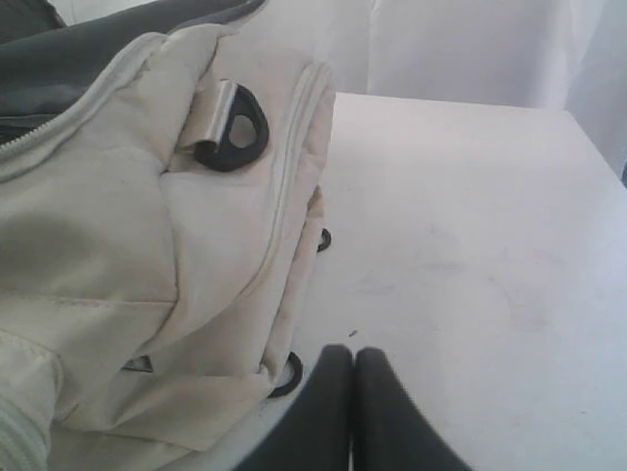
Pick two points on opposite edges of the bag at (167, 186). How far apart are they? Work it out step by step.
True size ~ 21.1 cm
Edges: (167, 36), (167, 462)
Apparent size = 462 - 36 = 426 px
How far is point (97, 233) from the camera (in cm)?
18.0
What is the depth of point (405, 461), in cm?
7.5
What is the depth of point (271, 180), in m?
0.252
